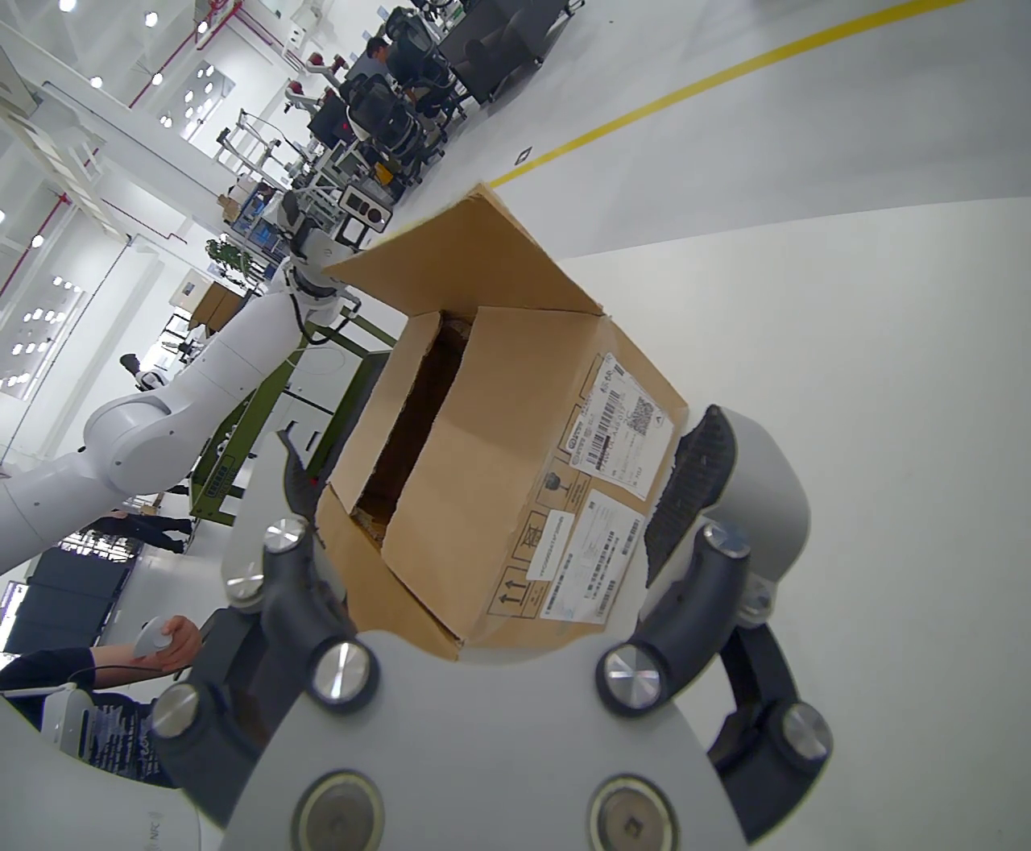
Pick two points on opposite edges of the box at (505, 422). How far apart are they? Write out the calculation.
Real size ≈ 34.9 cm
Opposite edges: (360, 418), (681, 429)
Size in the image = sqrt((681 - 360)^2 + (429 - 418)^2) = 321 px
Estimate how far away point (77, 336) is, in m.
4.600
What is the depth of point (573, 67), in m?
2.576
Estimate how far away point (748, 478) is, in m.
0.078
